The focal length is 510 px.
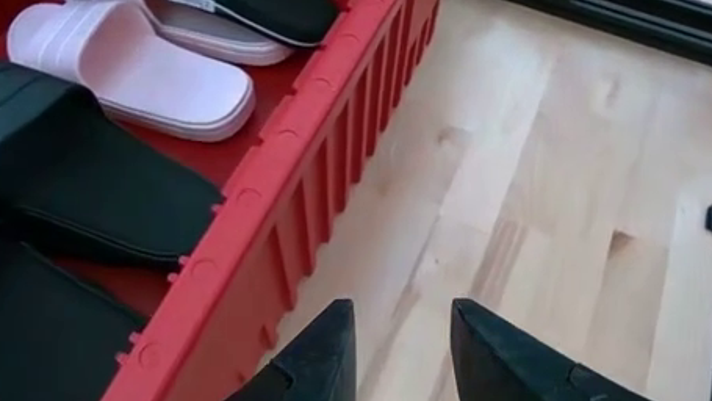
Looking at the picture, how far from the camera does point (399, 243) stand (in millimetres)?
415

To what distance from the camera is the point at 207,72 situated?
44.9 cm

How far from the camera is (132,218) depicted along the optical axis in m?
0.341

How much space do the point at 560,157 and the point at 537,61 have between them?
12.6 cm

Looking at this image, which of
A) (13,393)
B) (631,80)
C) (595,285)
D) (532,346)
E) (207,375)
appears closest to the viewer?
(532,346)

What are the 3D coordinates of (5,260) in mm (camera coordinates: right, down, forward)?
(-213, 37, 303)

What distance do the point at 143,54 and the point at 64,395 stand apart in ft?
0.968

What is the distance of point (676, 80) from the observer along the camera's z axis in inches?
21.06

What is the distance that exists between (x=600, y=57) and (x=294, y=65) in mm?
326

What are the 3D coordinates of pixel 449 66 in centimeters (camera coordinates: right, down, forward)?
(9.7, -13.7, 53.0)

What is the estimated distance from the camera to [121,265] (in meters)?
0.360

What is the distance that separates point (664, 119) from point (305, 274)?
0.389 meters

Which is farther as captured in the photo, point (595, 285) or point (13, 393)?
point (595, 285)

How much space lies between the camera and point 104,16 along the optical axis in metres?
0.430

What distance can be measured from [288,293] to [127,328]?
0.104m

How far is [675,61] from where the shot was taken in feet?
1.803

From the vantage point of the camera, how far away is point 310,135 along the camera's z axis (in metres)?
0.207

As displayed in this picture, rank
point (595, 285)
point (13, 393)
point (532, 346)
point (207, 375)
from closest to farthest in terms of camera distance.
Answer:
point (532, 346)
point (207, 375)
point (13, 393)
point (595, 285)

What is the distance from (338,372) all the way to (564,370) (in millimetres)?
32

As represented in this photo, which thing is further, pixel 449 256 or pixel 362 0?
pixel 449 256

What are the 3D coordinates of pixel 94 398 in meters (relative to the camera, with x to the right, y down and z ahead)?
(-0.156, 0.118, 0.293)

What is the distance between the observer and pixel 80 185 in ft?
1.115

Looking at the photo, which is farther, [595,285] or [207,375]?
[595,285]
